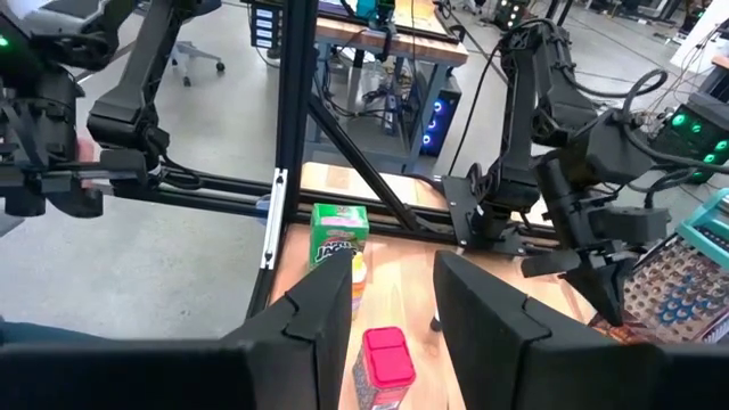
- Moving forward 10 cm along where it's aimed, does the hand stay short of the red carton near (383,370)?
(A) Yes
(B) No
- (A)
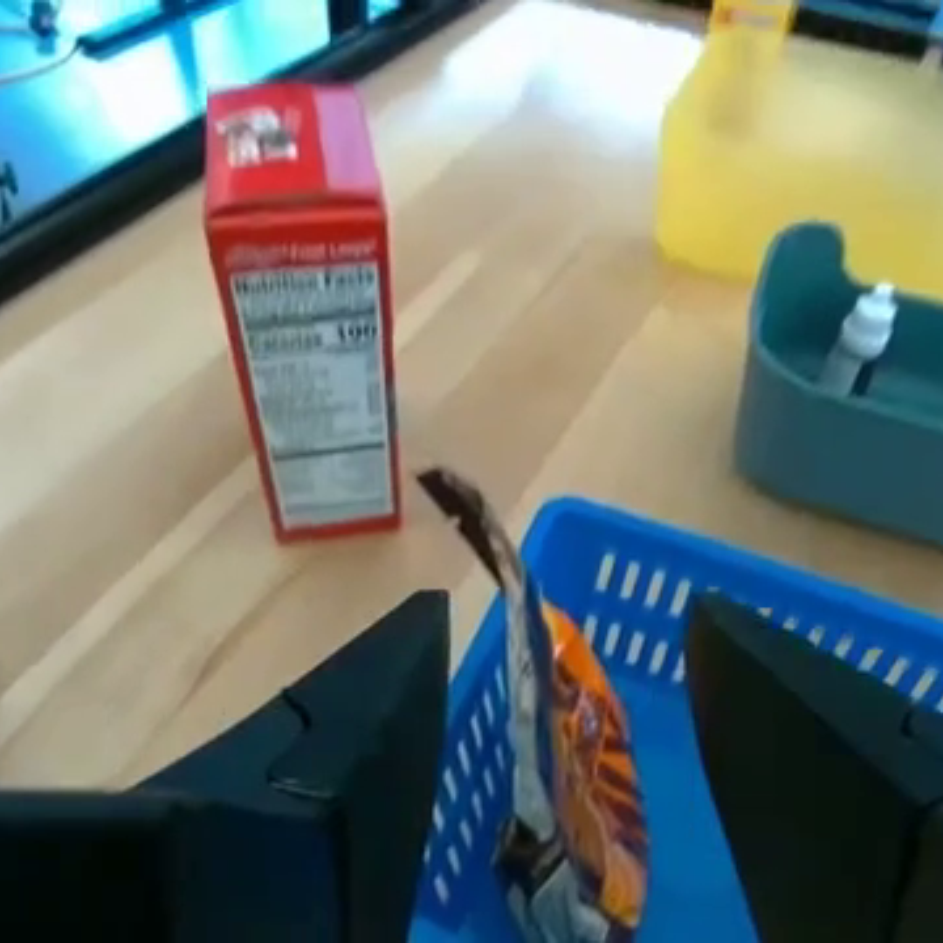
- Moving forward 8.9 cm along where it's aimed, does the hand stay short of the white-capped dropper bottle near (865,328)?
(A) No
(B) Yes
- (B)
